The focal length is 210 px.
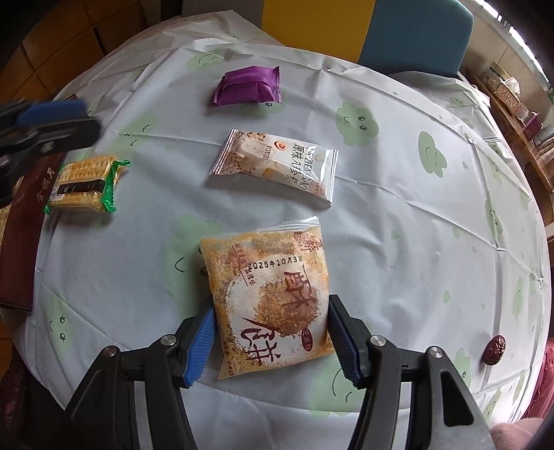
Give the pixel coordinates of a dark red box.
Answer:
[24,235]

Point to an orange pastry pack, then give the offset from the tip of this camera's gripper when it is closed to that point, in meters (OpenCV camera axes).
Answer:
(267, 294), offset (-0.003, -0.010, -0.024)

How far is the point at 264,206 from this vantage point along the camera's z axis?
14.3 centimetres

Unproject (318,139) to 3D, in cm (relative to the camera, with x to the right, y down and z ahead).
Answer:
(4.0, -8.7, 16.4)

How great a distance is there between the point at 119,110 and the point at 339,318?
306 millimetres

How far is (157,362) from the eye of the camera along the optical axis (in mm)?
62

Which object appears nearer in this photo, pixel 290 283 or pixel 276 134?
pixel 290 283

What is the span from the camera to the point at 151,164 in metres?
0.149

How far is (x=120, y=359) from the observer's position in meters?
0.061

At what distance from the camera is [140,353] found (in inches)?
2.69

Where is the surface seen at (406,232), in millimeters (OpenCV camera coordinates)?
(106, -8, 144)

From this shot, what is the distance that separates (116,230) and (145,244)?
0.106ft

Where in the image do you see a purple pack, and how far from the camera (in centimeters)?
(248, 87), 15.5 centimeters

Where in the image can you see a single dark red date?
(496,350)

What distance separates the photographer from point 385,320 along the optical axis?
0.124 m

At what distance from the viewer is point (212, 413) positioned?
0.099m

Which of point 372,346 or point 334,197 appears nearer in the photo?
point 372,346

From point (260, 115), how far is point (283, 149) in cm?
5.6

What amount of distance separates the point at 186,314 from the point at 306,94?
8.93 inches

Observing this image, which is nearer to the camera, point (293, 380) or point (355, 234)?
point (293, 380)

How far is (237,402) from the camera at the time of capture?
0.103 meters

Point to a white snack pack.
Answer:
(277, 166)
